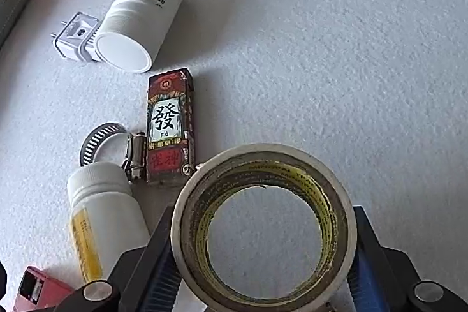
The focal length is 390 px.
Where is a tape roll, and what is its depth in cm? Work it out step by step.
Location: (261, 164)
Edge pixels: (171, 233), (356, 233)
Apparent size = 356 - 171 = 185 px
Physical size ≈ 4.8 cm
Distance = focal length × physical size / apparent size = 390 × 4.8 / 185 = 10.1 cm
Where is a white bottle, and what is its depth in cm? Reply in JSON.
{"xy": [138, 20], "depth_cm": 20.9}
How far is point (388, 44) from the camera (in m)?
0.21
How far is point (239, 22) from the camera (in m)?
0.24
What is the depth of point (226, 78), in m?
0.22
